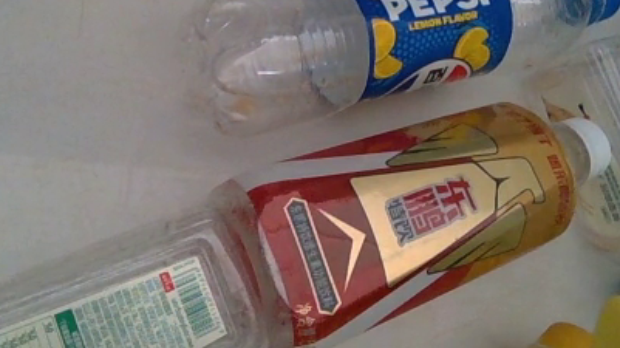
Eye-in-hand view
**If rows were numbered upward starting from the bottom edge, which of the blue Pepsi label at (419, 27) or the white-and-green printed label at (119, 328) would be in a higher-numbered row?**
the blue Pepsi label

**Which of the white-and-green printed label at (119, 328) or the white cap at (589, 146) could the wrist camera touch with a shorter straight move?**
the white-and-green printed label

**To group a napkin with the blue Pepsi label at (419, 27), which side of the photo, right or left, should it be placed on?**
right

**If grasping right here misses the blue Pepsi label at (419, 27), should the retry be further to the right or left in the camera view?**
right

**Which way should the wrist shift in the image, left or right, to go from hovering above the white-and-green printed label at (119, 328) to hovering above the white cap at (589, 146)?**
right

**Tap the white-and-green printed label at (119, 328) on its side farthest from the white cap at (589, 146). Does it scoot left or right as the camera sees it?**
right

